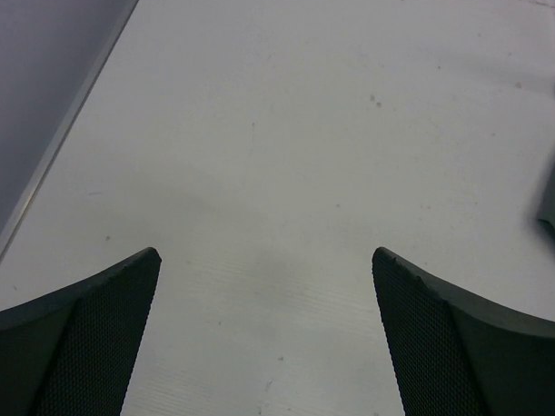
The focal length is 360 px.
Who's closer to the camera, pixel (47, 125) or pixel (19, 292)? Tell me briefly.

Pixel (19, 292) is in front.

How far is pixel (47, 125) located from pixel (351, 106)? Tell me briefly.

I'd say 0.324m.

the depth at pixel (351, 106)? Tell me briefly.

Its depth is about 0.396m.

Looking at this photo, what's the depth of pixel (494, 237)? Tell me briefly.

It's about 0.355m away.

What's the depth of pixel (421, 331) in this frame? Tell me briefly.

Estimated at 0.098m.

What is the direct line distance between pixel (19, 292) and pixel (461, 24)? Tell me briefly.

Straight line: 0.574m.

